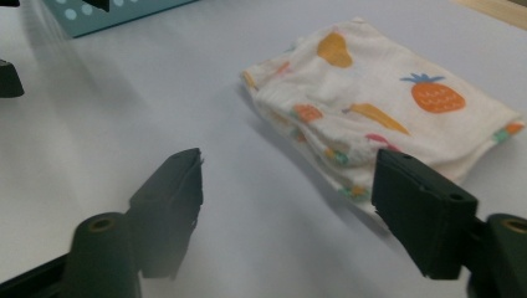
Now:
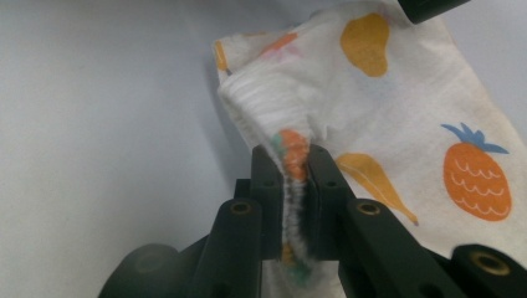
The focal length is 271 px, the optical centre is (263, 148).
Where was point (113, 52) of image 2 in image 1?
[125, 120]
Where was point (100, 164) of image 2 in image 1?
[130, 189]
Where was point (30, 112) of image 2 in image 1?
[76, 170]
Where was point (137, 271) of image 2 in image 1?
on the gripper
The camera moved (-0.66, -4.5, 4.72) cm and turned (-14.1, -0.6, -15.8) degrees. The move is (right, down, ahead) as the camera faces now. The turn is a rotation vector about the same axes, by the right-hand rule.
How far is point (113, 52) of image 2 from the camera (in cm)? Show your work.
Match in image 1: (125, 120)
Lens distortion: small
Corrected for the turn = (125, 120) rotated by (14.1, 0.6, 15.8) degrees = (141, 11)
Disparity in y = 11 − 52 = -41 px
Pixels from centre = 11 − 148 = -137 px
Depth = (focal length × move down − pixels from centre × move ahead) ÷ disparity = (271 × (-4.5) − (-137) × 4.72) ÷ (-41) = (-1219.5 − (-646.64)) ÷ (-41) = -572.86 ÷ (-41) = 14.0 cm
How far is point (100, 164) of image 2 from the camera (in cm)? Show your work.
Match in image 1: (130, 189)
Lens distortion: small
Corrected for the turn = (130, 189) rotated by (14.1, 0.6, 15.8) degrees = (135, 85)
Disparity in y = 85 − 164 = -79 px
Pixels from centre = 85 − 148 = -63 px
Depth = (focal length × move down − pixels from centre × move ahead) ÷ disparity = (271 × (-4.5) − (-63) × 4.72) ÷ (-79) = (-1219.5 − (-297.36)) ÷ (-79) = -922.14 ÷ (-79) = 11.7 cm
